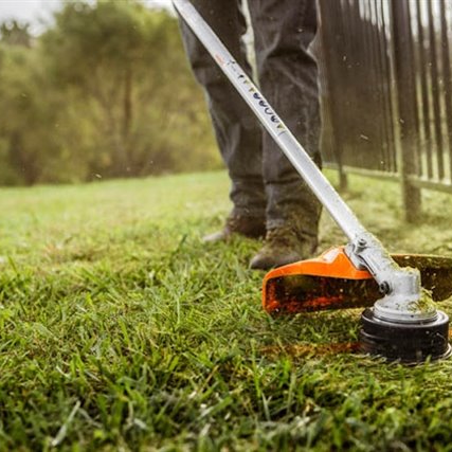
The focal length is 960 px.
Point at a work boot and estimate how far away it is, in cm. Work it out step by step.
Location: (284, 249)
Opposite edges: (250, 261), (315, 237)
Size in the image = sqrt((315 - 250)^2 + (261 - 237)^2) = 69 px
Actual size: about 17.0 cm
Distance from the camera = focal length * actual size / size in the image = 960 * 17.0 / 69 = 236.5 cm
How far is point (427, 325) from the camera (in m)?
1.646
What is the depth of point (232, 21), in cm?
267.6
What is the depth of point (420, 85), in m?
3.008
